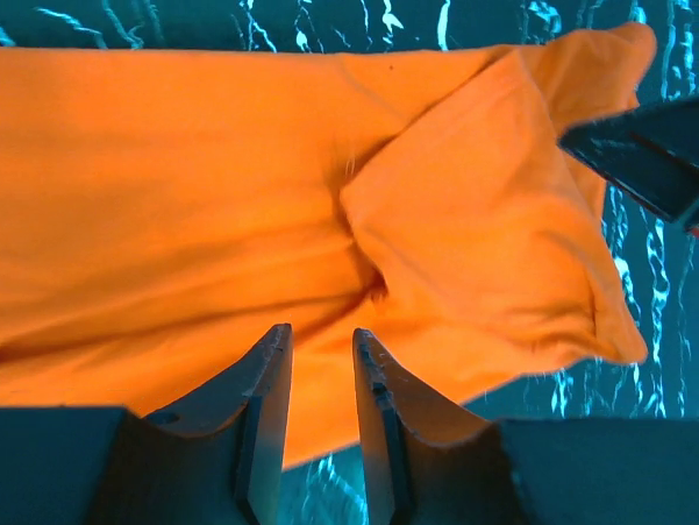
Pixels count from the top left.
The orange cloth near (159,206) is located 0.10 metres from the end effector's fingertips.
